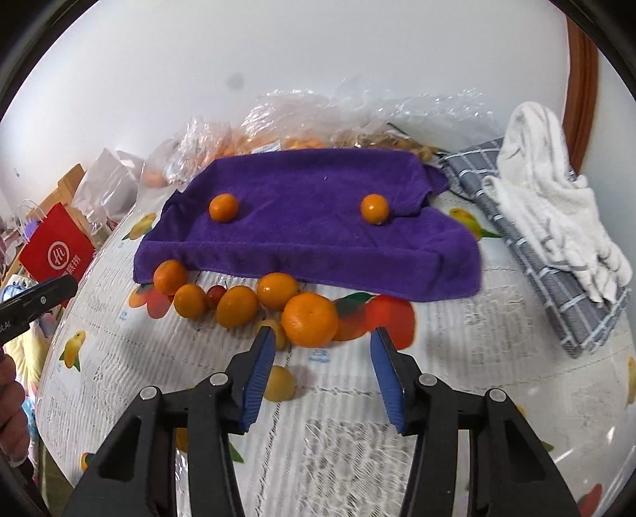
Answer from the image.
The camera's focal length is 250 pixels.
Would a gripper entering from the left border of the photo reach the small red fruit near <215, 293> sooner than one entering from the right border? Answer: yes
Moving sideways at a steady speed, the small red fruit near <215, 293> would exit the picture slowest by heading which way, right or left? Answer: right
